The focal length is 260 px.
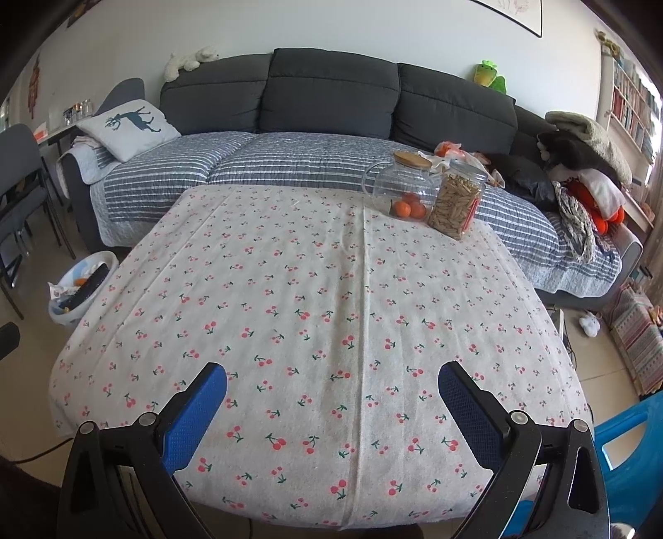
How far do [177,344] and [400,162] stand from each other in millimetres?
479

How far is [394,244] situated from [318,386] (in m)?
0.283

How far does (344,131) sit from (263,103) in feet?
1.257

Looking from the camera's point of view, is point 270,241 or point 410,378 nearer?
point 410,378

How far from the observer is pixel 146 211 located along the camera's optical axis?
0.610 metres

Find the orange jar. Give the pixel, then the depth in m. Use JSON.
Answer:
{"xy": [400, 190], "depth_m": 0.472}

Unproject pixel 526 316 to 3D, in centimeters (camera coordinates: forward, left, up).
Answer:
(33.0, -31.7, -4.0)

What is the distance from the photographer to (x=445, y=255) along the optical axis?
1.378ft

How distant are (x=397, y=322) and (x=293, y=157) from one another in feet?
1.694

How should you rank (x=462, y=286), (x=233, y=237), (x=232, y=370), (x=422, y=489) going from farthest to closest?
(x=233, y=237) → (x=462, y=286) → (x=232, y=370) → (x=422, y=489)

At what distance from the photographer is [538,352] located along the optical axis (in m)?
0.275

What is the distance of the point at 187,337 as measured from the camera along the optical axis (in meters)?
0.248

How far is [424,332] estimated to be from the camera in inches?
11.27

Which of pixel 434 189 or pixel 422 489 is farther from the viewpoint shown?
pixel 434 189

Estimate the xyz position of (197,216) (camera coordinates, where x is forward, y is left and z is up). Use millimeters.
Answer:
(438, 268, 148)

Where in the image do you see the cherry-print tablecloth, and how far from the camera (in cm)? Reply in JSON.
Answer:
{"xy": [315, 298], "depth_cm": 31.5}

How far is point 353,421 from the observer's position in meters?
0.202

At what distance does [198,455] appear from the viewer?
0.159 meters

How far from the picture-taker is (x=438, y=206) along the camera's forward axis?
474mm
